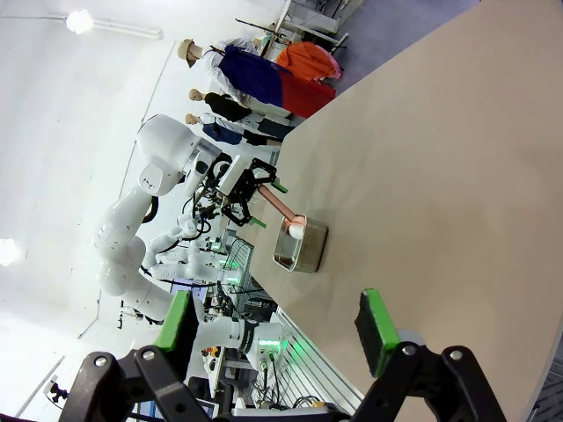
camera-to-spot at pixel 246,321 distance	1.10 m.
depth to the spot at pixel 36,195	3.62 m.
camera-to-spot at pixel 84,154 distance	3.83 m.
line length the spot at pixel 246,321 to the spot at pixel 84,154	4.02 m.
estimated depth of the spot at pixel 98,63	3.69 m.
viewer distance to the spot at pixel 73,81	3.60 m.
